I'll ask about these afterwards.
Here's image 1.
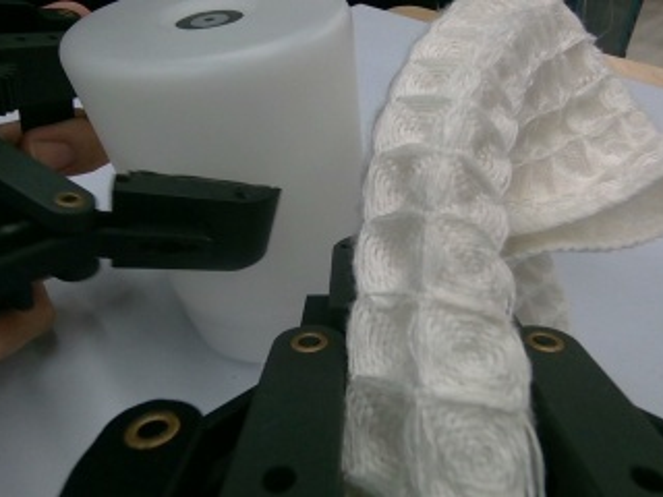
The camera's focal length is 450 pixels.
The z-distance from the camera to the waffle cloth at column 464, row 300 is 7cm.
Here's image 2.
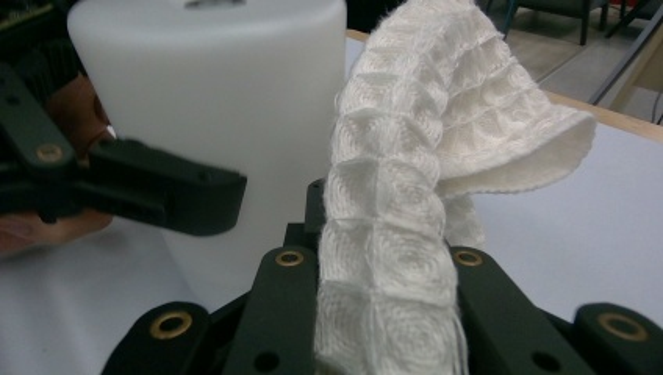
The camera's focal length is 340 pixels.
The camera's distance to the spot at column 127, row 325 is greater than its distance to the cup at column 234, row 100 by 7cm.
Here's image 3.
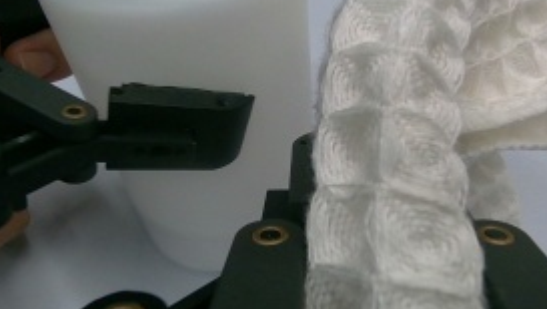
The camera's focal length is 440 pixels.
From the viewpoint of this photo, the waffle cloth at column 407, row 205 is 6cm away.
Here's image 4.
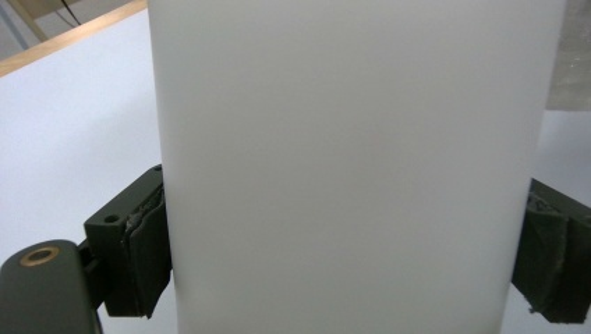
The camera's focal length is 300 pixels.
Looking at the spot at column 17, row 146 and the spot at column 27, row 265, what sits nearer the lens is the spot at column 27, row 265.
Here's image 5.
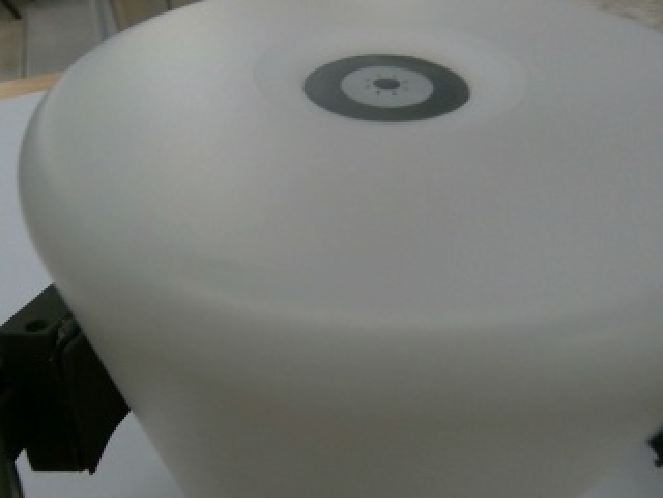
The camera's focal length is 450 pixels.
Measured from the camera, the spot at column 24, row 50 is 215cm away.
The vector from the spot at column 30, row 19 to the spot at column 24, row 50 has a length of 51cm.
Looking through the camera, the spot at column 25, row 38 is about 227cm away.
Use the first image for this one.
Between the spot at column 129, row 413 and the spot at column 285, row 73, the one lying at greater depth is the spot at column 285, row 73.
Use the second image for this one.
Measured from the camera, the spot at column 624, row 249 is 21cm away.
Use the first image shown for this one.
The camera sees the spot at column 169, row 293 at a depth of 23cm.
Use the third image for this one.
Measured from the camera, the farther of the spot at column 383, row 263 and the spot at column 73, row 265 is the spot at column 73, row 265.
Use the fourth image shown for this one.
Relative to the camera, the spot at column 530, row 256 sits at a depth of 7cm.
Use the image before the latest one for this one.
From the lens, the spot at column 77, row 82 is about 26cm away.
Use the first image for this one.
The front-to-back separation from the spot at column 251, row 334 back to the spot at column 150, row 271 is 6cm.
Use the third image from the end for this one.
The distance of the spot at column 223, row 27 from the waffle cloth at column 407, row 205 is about 9cm.
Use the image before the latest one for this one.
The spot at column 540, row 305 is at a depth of 7cm.
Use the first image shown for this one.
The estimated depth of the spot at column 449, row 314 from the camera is 7cm.
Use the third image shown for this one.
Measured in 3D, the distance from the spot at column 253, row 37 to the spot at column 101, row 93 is 5cm.
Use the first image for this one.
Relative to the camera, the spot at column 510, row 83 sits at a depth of 9cm.
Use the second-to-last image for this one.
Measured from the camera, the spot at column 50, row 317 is 5cm away.
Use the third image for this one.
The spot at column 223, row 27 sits 13cm from the camera.
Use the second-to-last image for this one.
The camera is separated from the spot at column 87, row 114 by 23cm.
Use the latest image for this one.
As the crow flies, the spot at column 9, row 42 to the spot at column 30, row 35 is 11cm.
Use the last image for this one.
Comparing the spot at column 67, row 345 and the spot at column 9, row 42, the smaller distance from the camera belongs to the spot at column 67, row 345.
